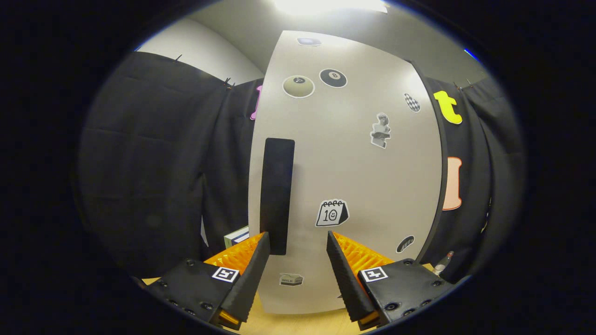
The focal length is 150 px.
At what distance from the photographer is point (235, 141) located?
31.12 inches

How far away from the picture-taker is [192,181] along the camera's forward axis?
2.310 ft

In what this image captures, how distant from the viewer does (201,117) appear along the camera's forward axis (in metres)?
0.762

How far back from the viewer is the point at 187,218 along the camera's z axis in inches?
25.43

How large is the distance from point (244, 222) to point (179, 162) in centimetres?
52.9

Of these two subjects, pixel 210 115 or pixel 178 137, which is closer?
pixel 178 137

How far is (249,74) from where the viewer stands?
1.549 meters

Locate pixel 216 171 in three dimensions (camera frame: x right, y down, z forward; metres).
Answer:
(-0.482, -0.011, 0.770)

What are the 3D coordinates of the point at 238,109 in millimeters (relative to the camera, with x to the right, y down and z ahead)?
(-412, -478, 844)

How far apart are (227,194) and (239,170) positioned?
161 millimetres

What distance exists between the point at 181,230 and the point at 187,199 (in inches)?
8.39

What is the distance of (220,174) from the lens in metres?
0.765

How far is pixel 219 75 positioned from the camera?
3.521ft

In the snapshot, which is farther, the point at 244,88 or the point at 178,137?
the point at 244,88

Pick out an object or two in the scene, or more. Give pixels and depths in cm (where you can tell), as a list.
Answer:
- tall dark handle (276, 196)
- small bottle (443, 263)
- small box (236, 236): 45.7 cm
- light wooden tabletop (298, 323)

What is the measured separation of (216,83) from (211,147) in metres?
0.626

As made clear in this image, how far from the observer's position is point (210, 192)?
760 millimetres
